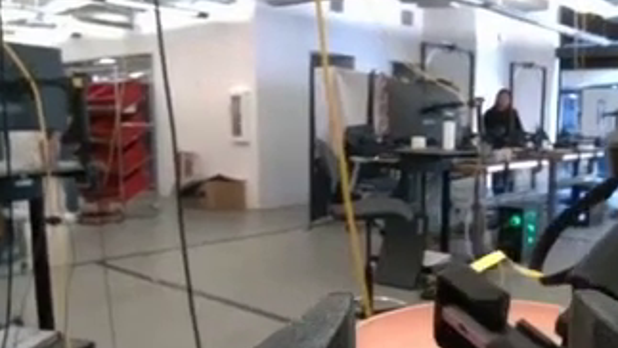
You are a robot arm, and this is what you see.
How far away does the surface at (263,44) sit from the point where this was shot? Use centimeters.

657.8 centimeters.

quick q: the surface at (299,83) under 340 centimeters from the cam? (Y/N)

N.

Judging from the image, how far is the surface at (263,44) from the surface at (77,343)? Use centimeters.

413.9 centimeters.

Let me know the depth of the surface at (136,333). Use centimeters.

341.1 centimeters.

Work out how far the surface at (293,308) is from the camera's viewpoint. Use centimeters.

374.5 centimeters.

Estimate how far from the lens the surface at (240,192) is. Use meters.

6.643 meters.

